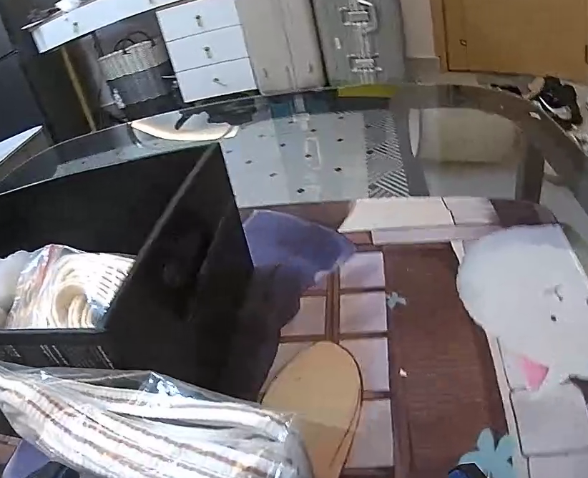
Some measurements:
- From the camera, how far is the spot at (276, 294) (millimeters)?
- 216 mm
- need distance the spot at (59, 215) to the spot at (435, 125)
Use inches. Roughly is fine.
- 13 in
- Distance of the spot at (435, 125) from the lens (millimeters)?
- 408 mm
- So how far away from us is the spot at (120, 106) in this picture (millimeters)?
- 2093 mm
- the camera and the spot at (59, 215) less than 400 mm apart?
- Yep
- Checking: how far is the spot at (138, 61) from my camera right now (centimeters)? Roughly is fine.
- 188 cm
